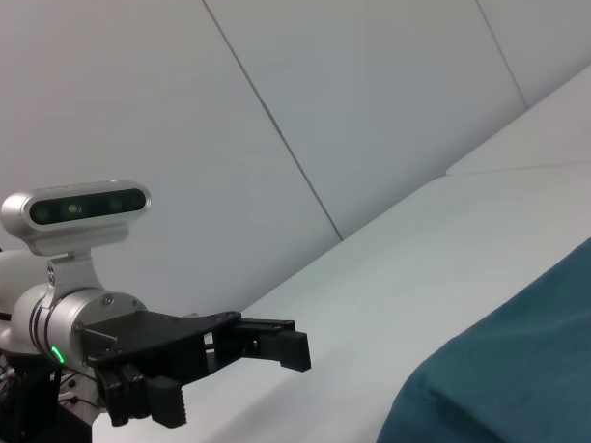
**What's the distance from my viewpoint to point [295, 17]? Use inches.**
33.0 in.

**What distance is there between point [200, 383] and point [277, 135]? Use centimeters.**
37.5 cm.

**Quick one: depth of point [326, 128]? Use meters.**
0.869 m.

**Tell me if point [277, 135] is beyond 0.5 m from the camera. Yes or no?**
Yes.

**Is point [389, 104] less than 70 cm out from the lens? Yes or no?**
No.

